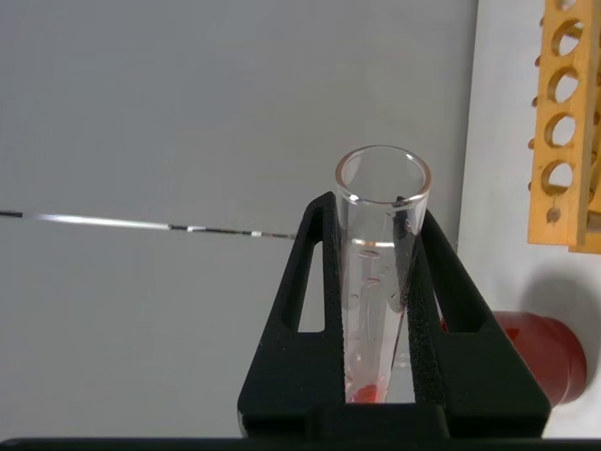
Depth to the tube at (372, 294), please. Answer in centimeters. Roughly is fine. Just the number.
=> 11
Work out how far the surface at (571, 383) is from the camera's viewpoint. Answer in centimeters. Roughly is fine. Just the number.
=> 29
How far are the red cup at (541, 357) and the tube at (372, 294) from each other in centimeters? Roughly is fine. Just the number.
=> 24
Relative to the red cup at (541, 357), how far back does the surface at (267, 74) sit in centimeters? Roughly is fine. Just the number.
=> 12
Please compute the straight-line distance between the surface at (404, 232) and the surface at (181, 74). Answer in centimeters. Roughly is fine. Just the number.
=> 34
